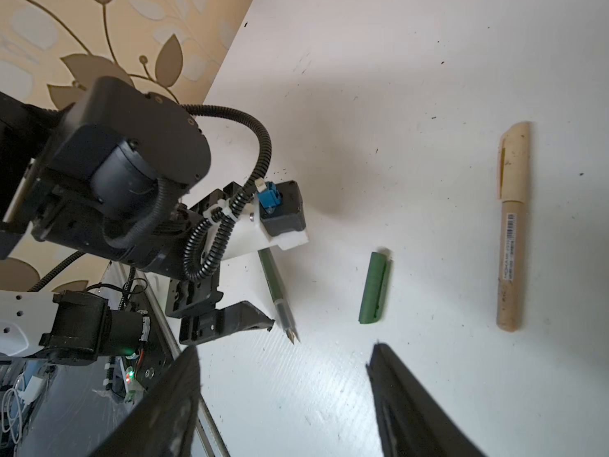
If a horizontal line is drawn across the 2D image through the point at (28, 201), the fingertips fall below it.
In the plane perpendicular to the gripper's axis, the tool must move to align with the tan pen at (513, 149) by 17 centimeters to the right and 3 centimeters up.
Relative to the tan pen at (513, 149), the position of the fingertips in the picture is lower.
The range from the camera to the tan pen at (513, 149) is 20 centimeters.
